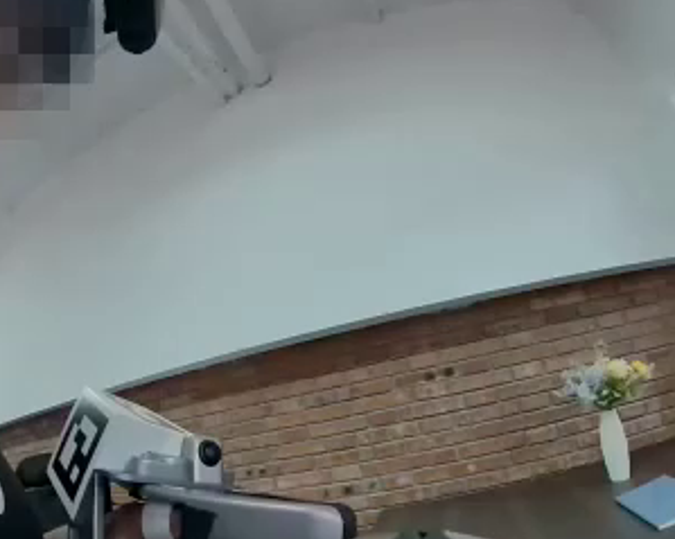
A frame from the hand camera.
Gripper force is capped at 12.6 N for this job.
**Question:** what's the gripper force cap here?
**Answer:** 12.6 N

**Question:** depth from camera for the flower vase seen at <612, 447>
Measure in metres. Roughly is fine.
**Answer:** 0.6

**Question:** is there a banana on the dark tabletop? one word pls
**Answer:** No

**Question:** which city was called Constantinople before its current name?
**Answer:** Istanbul

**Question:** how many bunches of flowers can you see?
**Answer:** There is one bunch of flowers.

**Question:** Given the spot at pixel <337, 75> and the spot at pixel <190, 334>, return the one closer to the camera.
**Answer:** spot at pixel <190, 334>

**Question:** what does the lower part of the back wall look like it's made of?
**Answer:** It looks like it's made of brick.

